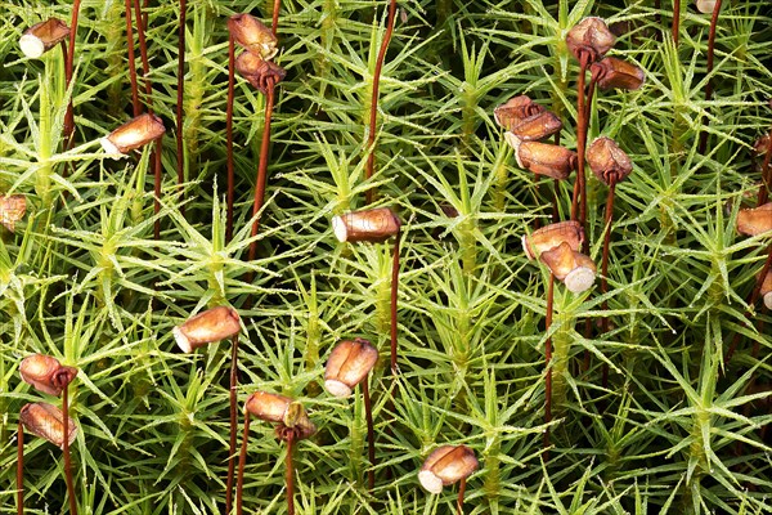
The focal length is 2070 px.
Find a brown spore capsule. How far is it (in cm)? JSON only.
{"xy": [366, 225], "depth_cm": 15.1}
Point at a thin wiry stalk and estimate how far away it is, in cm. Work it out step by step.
Pixel: (230, 135)
Opposite edges: (228, 241), (230, 37)
Apparent size = sqrt((230 - 228)^2 + (241 - 37)^2) = 204 px
Actual size: about 1.6 cm
Distance = focal length * actual size / apparent size = 2070 * 1.6 / 204 = 16.2 cm
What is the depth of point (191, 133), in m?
0.17
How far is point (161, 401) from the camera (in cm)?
16.1
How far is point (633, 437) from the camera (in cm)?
15.9
